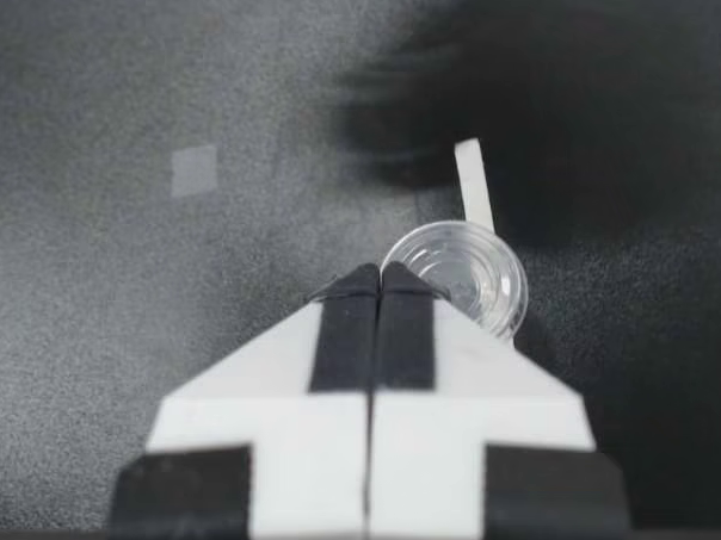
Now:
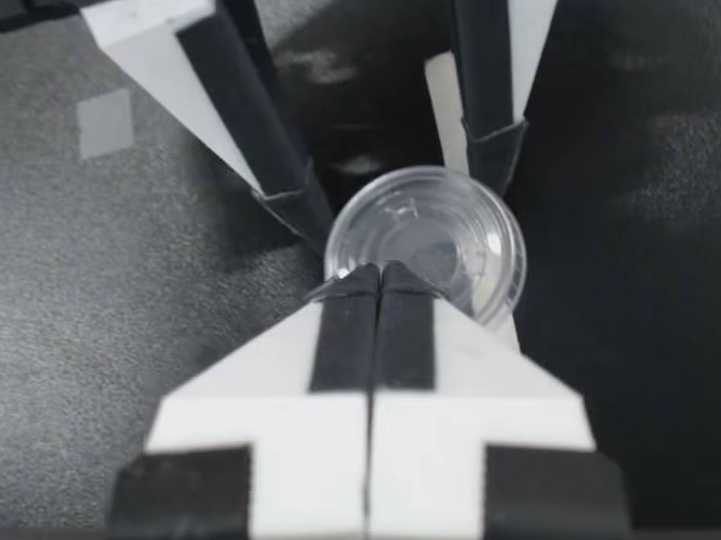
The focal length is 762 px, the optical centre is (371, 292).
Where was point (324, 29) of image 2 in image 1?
[379, 111]
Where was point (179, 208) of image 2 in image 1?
[251, 242]
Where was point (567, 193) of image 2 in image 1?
[566, 254]
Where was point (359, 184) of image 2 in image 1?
[400, 234]
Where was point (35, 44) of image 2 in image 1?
[139, 103]
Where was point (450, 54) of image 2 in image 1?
[476, 138]
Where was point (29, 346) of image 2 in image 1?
[114, 344]
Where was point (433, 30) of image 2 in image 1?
[468, 120]
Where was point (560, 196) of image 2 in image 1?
[560, 255]
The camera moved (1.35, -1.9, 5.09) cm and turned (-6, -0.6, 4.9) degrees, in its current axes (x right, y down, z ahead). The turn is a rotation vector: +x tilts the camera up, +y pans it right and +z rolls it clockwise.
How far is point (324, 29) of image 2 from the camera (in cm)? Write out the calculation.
In image 1: (379, 111)
Lens distortion: small
With the camera's turn undone = (379, 111) rotated by (6, 0.6, -4.9) degrees = (368, 24)
Parallax in x = 368 − 324 = 44 px
Pixels from centre = 368 − 371 = -3 px
Depth = (focal length × move right − pixels from centre × move ahead) / parallax = (762 × 1.35 − (-3) × 5.09) / 44 = (1028.7 − (-15.27)) / 44 = 1043.97 / 44 = 23.7 cm
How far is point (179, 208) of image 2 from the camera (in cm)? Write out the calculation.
In image 1: (251, 242)
Lens distortion: small
With the camera's turn undone = (251, 242) rotated by (6, 0.6, -4.9) degrees = (250, 172)
Parallax in x = 250 − 179 = 71 px
Pixels from centre = 250 − 371 = -121 px
Depth = (focal length × move right − pixels from centre × move ahead) / parallax = (762 × 1.35 − (-121) × 5.09) / 71 = (1028.7 − (-615.89)) / 71 = 1644.59 / 71 = 23.2 cm
